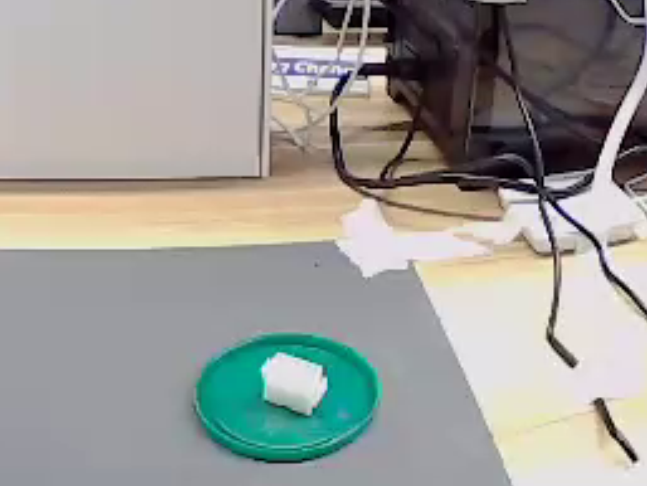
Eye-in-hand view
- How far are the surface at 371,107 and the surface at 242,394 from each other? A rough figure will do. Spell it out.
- thirty-nine centimetres
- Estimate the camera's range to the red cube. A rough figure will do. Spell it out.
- no red cube in view
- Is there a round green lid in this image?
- yes
